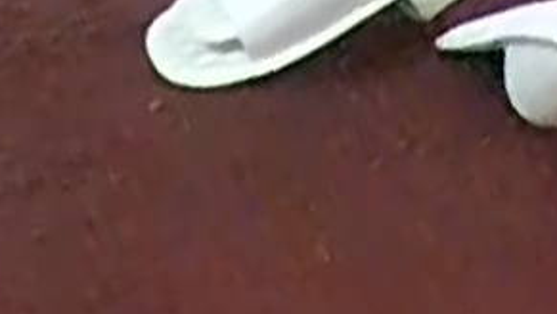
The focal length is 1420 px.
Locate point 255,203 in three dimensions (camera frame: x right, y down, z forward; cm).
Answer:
(-1.2, 2.6, 78.0)

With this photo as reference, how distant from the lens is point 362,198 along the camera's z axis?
0.80m

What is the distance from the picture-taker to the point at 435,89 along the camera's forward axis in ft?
2.49

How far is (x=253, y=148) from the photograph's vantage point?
76.1 cm

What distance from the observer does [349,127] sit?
0.76 meters

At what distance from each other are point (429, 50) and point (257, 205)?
12.7 cm

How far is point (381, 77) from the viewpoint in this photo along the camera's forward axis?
2.425 feet

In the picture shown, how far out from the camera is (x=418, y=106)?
2.487 ft

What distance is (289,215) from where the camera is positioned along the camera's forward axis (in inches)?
31.06

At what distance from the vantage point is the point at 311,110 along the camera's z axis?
73.4cm

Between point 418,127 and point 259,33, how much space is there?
0.11 m

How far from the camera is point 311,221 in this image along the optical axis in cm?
79.7

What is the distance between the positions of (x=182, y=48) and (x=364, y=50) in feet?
0.31

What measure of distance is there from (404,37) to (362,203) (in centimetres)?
10.5

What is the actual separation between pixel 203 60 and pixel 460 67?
132mm

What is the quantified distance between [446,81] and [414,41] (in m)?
0.03

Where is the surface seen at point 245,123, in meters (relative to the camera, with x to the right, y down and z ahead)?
(-0.017, -0.018, 0.751)

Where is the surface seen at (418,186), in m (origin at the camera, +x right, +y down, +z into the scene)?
(0.078, 0.016, 0.792)
